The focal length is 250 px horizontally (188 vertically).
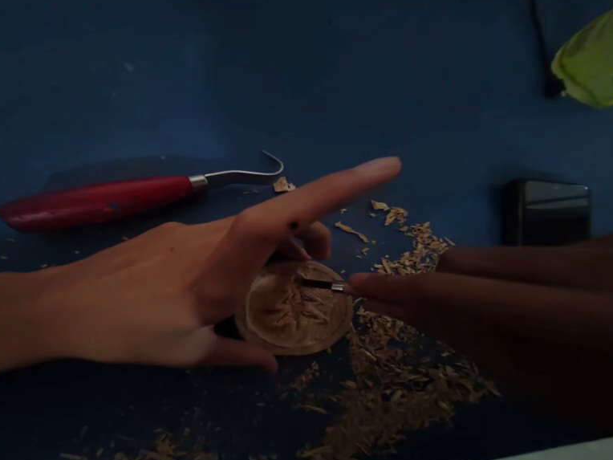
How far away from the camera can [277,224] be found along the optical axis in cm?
7.2

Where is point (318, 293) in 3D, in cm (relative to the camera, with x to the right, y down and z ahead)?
(0.7, 5.3, 16.1)

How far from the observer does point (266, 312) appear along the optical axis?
15.5 centimetres

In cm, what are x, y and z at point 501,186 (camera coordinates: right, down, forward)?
(16.0, -4.7, 26.4)

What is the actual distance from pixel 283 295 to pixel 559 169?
299 millimetres

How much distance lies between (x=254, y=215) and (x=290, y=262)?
8.8 centimetres

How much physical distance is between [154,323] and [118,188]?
0.290ft

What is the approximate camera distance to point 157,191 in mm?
121

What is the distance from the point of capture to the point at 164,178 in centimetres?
12.3

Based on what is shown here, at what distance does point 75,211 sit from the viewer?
101 mm

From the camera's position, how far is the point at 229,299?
84 millimetres

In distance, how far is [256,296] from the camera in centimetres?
15.2

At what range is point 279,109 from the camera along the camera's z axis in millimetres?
187

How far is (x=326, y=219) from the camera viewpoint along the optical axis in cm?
18.9

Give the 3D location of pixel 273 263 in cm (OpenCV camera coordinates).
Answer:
(-2.0, 2.8, 15.2)
